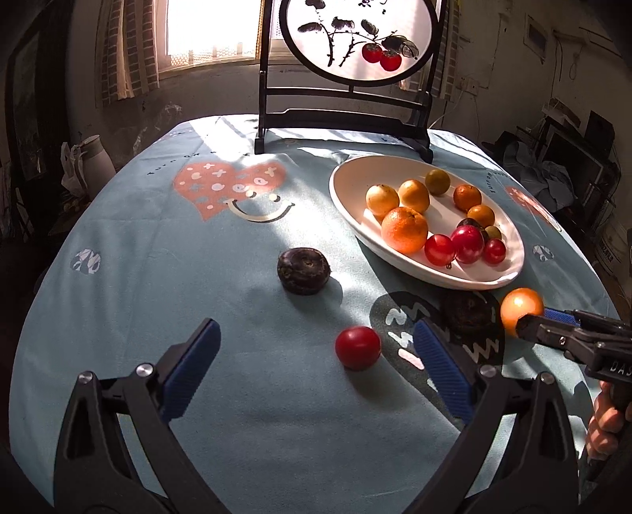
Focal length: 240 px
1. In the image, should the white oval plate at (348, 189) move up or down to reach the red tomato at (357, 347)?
down
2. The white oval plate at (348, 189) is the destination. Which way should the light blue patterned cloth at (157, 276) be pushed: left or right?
right
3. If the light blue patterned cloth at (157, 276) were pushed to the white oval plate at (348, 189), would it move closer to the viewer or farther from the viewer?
farther
